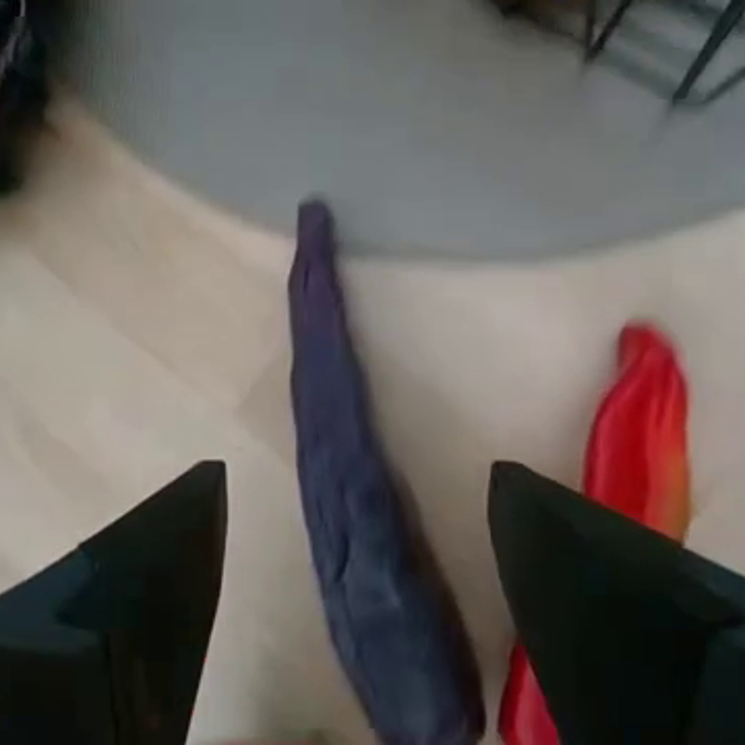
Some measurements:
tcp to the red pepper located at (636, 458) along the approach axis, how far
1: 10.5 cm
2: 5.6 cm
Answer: 2
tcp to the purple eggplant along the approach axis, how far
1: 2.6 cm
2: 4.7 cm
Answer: 2
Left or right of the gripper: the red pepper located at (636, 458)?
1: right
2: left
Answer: 1
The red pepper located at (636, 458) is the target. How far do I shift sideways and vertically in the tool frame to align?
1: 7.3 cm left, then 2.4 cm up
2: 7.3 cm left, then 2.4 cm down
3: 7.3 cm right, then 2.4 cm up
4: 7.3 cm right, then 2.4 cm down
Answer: 4
